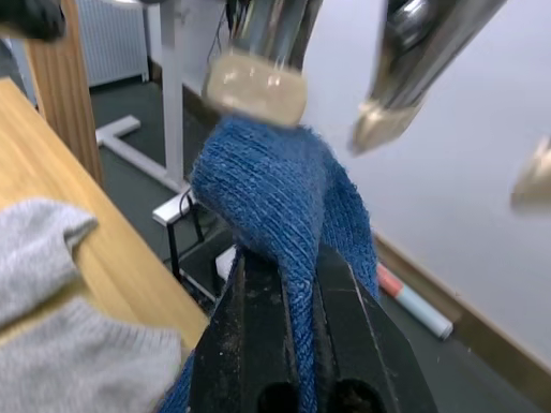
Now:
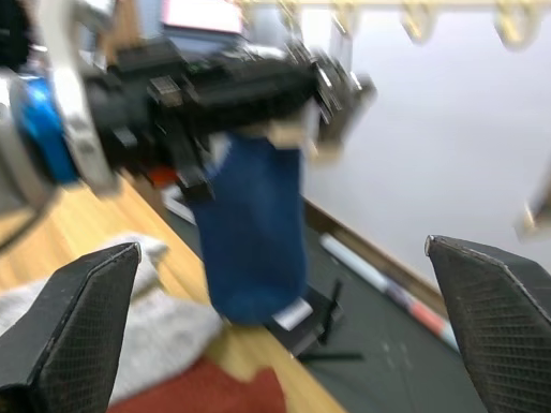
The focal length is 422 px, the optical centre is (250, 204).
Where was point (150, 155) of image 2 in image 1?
moved
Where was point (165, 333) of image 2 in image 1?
[86, 381]
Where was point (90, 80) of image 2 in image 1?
out of view
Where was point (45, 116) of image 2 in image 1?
out of view
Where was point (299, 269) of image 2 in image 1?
hidden
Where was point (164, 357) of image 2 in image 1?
out of view
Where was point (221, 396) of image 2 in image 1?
out of view
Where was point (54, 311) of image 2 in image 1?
on the gripper
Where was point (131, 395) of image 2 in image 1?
out of view
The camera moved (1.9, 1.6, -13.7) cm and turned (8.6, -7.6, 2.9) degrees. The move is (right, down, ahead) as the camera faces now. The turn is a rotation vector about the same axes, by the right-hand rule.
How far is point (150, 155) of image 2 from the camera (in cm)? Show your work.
Same point in image 1: it moved, so can't triangulate
Depth by eye ≈ 19.1 cm
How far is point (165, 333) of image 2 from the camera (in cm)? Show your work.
Same point in image 1: (86, 381)
Lens distortion: small
Without the rotation = (86, 381) rotated by (-8.6, 7.6, -2.9) degrees = (148, 459)
Shift in y = 459 - 333 = 126 px
Pixels from centre = 459 - 204 = 255 px
Depth = (focal length × move down - pixels from centre × move ahead) / shift = (422 × 1.6 - 255 × (-13.7)) / 126 = (675.2 - (-3493.5)) / 126 = 4168.7 / 126 = 33.1 cm
